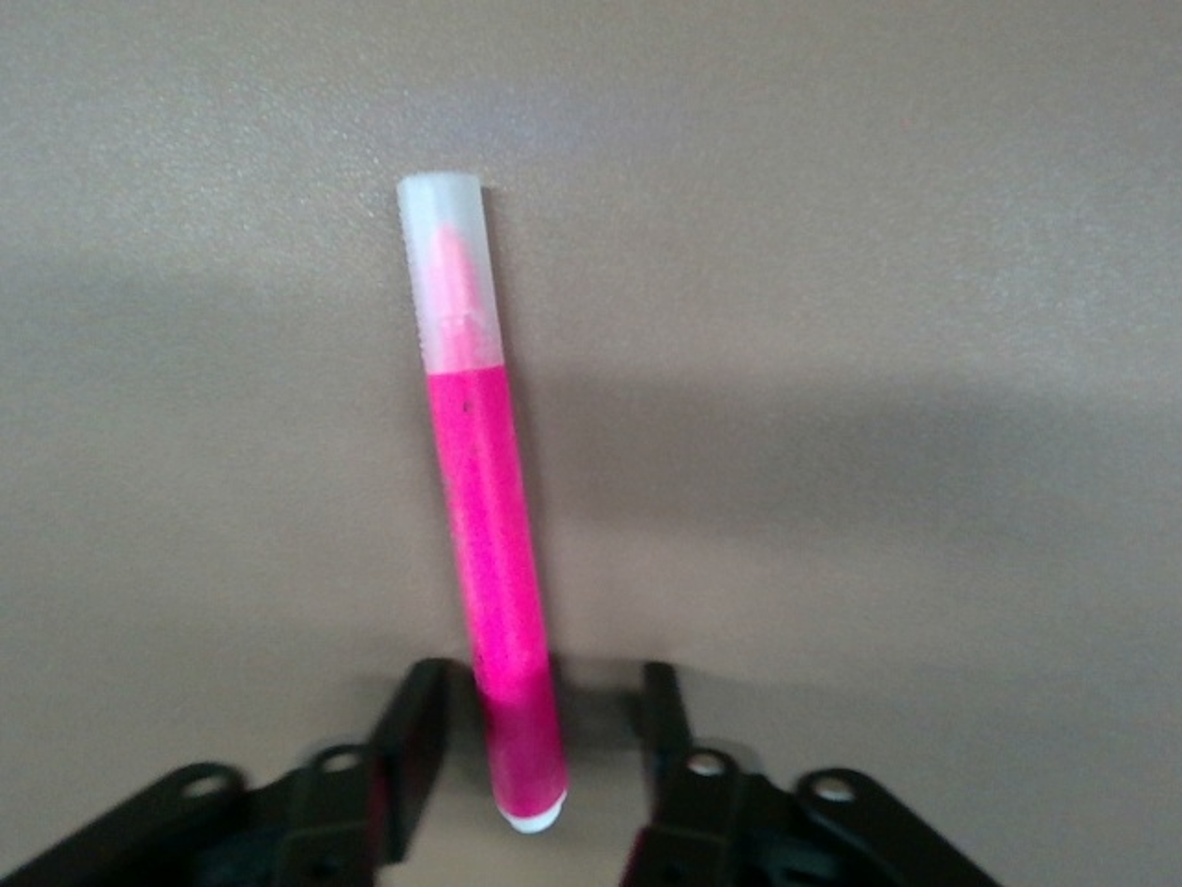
the magenta-pink pen tip-to-tip length - 13.0 cm
the magenta-pink pen grip opening - 1.4 cm
